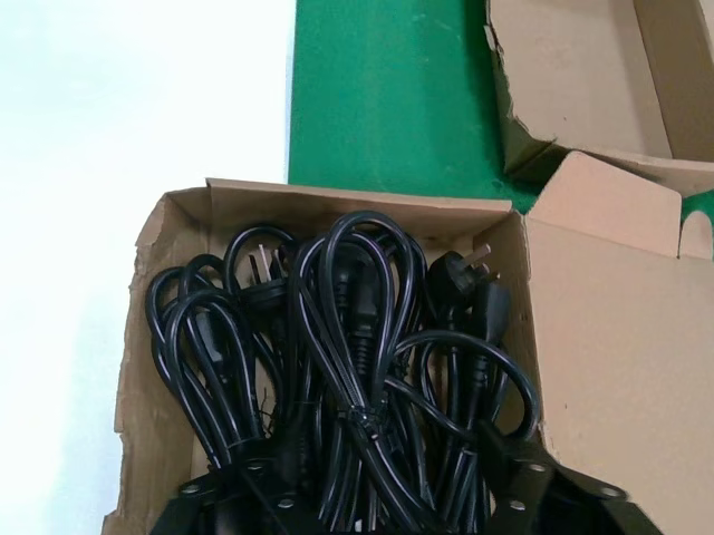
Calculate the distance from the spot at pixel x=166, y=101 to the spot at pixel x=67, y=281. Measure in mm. roughly 130 millimetres
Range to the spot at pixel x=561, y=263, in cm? roughly 27.3 centimetres
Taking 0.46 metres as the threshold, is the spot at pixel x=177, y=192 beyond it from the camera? no
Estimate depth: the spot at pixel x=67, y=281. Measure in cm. roughly 24.2 centimetres
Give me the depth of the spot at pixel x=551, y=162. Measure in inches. roughly 12.1 inches
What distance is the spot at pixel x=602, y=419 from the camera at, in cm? roughly 25.9 centimetres
